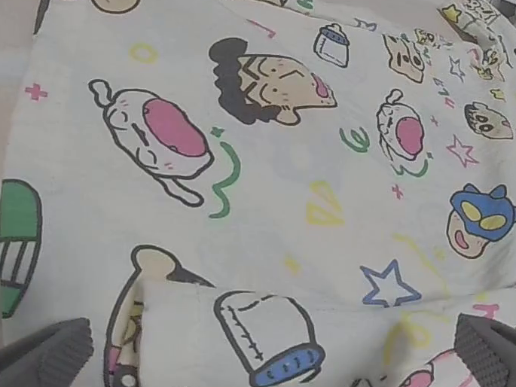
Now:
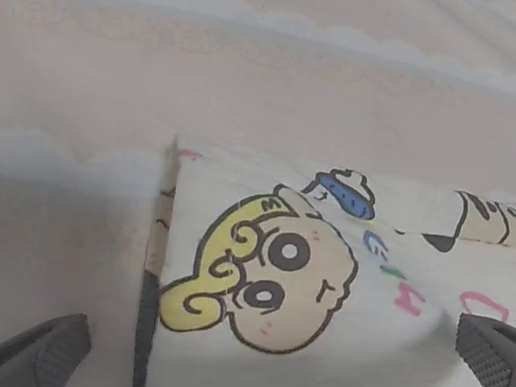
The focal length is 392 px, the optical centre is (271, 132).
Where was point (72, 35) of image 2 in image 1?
out of view
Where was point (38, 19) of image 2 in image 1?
out of view
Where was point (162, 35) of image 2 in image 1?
out of view
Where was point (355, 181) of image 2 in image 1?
out of view
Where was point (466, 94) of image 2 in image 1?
out of view
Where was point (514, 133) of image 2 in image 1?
out of view
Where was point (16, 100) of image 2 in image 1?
out of view
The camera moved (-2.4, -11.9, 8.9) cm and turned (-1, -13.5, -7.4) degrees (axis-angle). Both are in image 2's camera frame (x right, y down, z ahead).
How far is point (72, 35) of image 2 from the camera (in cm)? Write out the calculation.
Same point in image 1: out of view, so can't triangulate
Depth ~ 12.2 cm
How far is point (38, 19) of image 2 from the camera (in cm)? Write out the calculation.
Same point in image 1: out of view, so can't triangulate
Depth ~ 12.0 cm
